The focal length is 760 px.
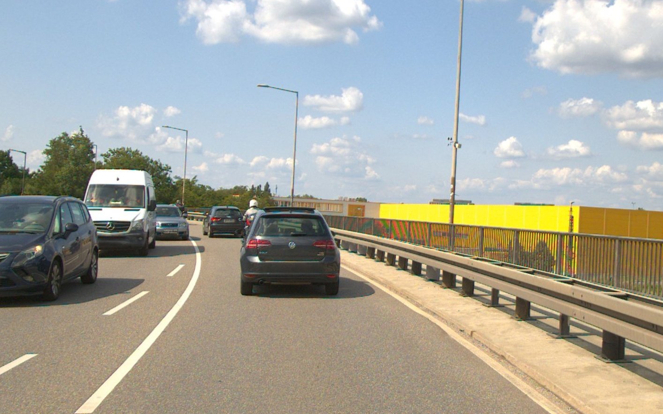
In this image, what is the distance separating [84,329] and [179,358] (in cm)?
234

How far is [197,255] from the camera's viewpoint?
2284cm

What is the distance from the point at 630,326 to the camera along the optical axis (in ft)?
20.3

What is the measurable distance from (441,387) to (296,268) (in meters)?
6.00

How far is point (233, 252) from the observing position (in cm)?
2459

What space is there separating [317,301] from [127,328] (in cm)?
361

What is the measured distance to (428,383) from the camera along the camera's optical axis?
6512 millimetres

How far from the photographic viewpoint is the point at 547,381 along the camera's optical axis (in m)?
6.60

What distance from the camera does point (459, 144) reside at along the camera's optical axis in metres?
23.8

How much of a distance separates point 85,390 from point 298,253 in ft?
20.0

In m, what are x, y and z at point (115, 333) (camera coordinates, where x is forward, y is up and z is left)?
(9.18, -1.44, 2.59)

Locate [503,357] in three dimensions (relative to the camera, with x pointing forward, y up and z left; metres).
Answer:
(7.67, -1.46, -1.75)

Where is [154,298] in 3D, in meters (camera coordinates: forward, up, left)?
(12.53, -1.44, 2.90)

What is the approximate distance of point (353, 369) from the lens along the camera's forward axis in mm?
7091

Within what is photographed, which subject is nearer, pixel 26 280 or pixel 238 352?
pixel 238 352

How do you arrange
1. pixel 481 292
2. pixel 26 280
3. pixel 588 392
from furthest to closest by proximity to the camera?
pixel 481 292 → pixel 26 280 → pixel 588 392

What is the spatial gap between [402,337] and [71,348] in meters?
3.69

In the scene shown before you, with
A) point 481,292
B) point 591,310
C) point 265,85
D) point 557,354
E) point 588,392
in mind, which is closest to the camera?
point 588,392

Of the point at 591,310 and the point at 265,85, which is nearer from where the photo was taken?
the point at 591,310

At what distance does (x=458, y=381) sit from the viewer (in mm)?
6634

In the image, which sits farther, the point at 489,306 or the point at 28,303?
the point at 28,303

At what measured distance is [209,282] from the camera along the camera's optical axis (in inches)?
601

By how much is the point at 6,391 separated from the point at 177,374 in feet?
4.62
